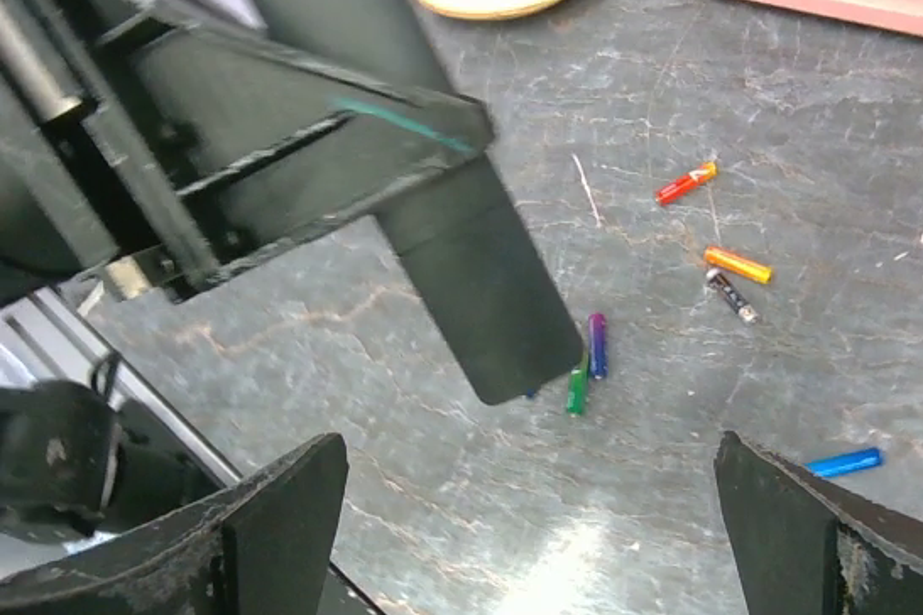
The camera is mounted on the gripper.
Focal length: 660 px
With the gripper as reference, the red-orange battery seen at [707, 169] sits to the right.
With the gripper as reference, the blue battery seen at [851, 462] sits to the right.
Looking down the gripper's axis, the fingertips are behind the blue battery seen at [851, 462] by 10.1 centimeters.
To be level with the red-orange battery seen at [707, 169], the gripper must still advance 30.0 centimeters.
